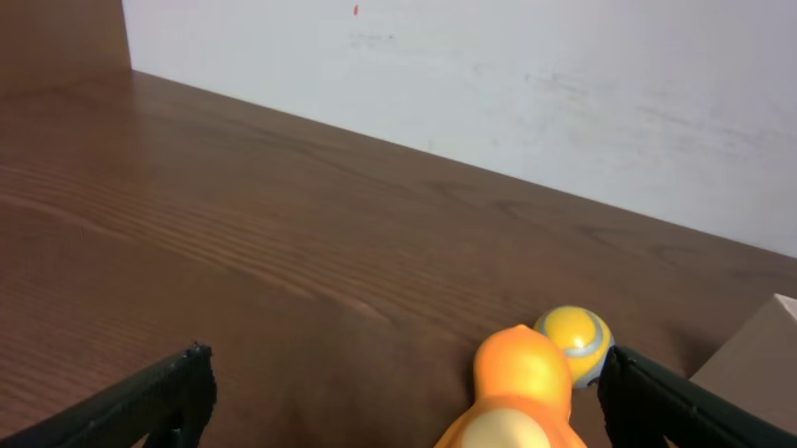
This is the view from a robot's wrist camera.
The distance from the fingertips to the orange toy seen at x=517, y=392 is 0.168 m.
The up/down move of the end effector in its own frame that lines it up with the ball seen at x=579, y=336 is 0.119 m down.
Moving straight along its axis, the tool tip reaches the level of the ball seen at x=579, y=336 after 0.145 m.
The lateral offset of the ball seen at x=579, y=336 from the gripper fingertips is 0.123 m right.
